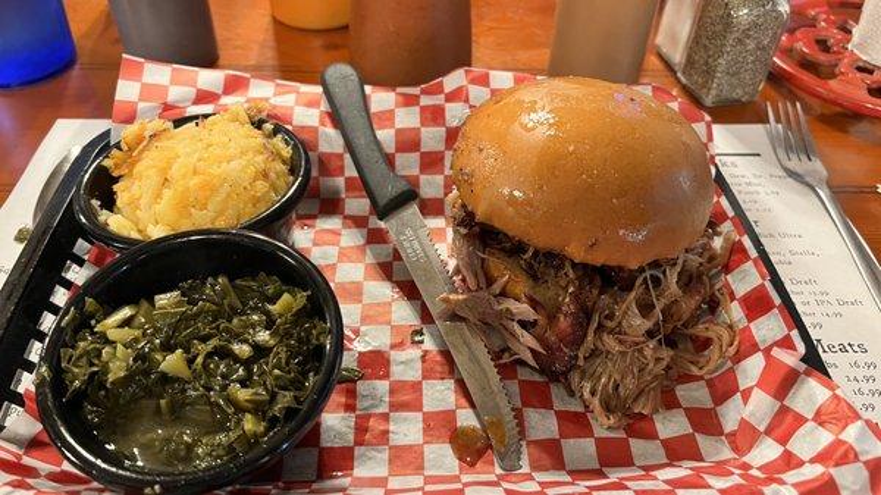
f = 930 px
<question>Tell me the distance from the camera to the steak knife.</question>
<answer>16.0 inches</answer>
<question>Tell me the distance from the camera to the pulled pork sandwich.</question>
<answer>14.2 inches</answer>
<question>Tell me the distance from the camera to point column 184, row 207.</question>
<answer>15.5 inches</answer>
